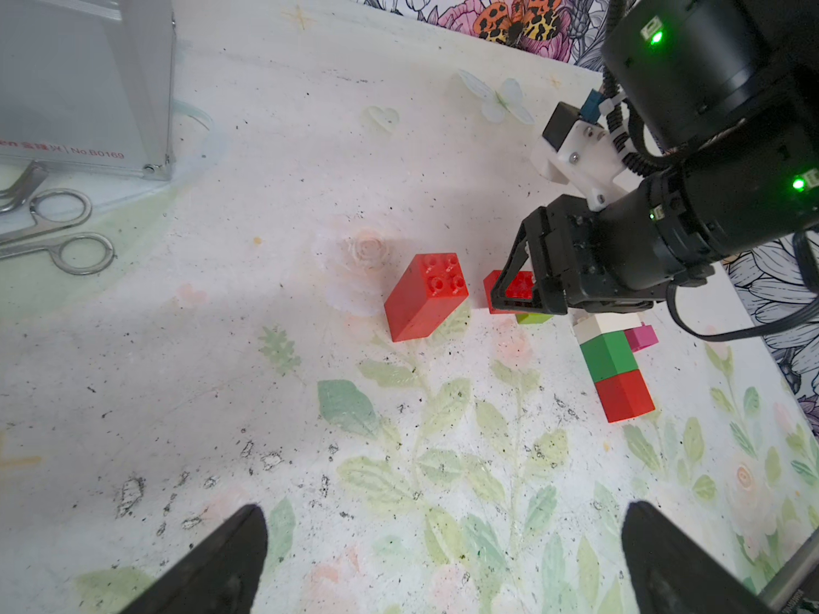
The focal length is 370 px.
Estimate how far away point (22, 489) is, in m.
0.184
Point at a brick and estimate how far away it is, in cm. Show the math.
Location: (430, 291)
Opposite edges: (402, 275), (445, 318)
Size in the image = √((445 − 402)² + (318 − 275)²) = 61 px
Actual size ≈ 4.2 cm
Distance from the camera = focal length × actual size ÷ size in the image = 370 × 4.2 ÷ 61 = 25.5 cm
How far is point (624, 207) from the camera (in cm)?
22.4
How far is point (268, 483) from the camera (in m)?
0.228
